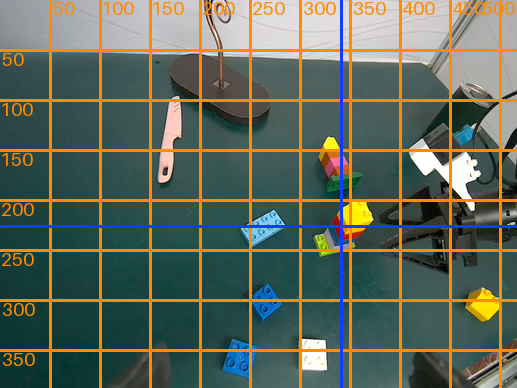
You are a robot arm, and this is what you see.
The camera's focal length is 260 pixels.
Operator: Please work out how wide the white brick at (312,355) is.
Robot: 3.5 cm.
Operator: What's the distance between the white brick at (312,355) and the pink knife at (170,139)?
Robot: 39.2 cm.
